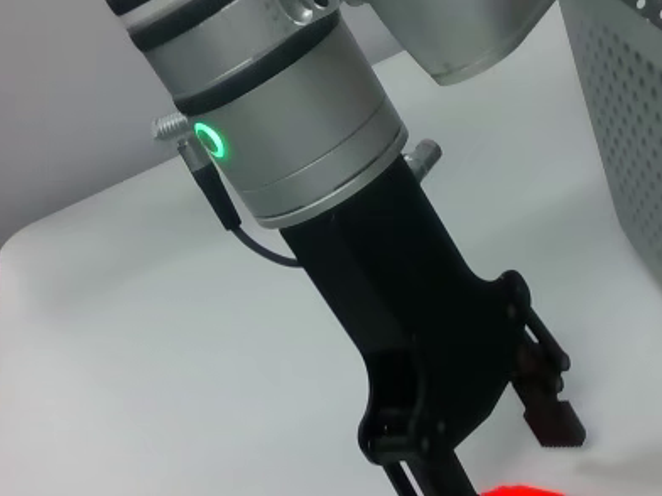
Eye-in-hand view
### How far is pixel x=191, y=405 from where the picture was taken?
Approximately 53.1cm

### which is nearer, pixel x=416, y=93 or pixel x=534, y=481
Pixel x=534, y=481

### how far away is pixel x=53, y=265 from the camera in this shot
Approximately 70.5cm

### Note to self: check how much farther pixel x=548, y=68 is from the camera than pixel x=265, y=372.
Approximately 13.7cm

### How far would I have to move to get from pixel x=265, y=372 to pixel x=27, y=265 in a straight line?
Approximately 26.5cm

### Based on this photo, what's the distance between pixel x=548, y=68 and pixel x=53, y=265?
Approximately 35.7cm

